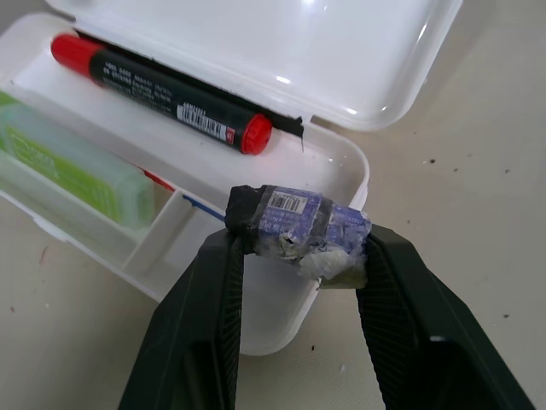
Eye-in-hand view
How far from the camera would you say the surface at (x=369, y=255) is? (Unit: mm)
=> Around 80 mm.
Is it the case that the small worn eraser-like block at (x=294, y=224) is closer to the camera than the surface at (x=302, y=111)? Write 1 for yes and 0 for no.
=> 1
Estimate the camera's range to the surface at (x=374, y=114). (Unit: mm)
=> It's 145 mm away.
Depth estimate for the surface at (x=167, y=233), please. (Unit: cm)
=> It's about 13.7 cm away.
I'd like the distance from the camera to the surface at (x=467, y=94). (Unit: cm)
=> The surface at (x=467, y=94) sits about 15.3 cm away.
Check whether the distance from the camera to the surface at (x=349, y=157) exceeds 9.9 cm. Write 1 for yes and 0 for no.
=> 1
